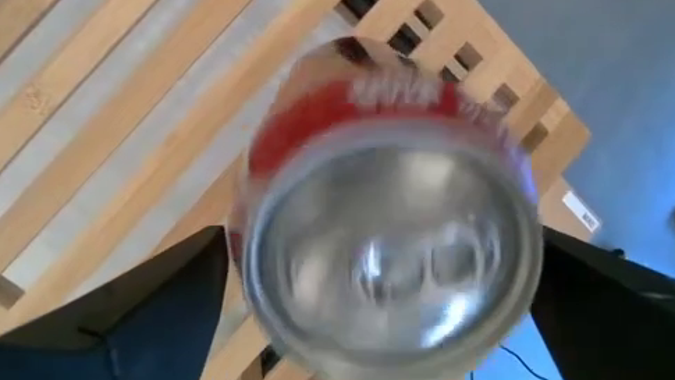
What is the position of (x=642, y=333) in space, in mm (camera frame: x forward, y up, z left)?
(69, -21, -46)

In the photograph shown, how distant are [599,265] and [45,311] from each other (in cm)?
20.4

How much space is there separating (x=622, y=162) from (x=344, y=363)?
160.6 cm

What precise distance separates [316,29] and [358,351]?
145 millimetres

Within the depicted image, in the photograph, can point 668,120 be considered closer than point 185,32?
No

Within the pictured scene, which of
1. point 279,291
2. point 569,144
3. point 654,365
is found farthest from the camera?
point 569,144

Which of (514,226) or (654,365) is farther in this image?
(514,226)

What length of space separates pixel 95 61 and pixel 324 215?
0.14 meters

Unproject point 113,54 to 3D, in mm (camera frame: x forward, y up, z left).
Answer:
(185, 56, 93)

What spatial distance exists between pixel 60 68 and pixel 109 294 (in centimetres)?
14.3

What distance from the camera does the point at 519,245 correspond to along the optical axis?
0.09 m

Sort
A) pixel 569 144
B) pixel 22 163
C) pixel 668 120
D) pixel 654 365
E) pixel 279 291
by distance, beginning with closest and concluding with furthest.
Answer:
1. pixel 654 365
2. pixel 279 291
3. pixel 22 163
4. pixel 569 144
5. pixel 668 120

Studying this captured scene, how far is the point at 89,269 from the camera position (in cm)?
18.9

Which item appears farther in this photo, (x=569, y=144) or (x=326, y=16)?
(x=569, y=144)

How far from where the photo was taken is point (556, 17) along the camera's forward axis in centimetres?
130.2

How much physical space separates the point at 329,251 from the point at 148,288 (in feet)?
0.11

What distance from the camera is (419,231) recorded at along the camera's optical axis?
90mm

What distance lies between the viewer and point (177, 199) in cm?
19.4

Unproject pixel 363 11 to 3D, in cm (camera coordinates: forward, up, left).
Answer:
(20.1, 8.0, -1.2)

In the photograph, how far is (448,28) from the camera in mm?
205

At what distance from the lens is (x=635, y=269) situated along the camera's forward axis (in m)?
0.08

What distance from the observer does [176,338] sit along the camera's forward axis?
81 millimetres

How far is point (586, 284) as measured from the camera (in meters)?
0.08
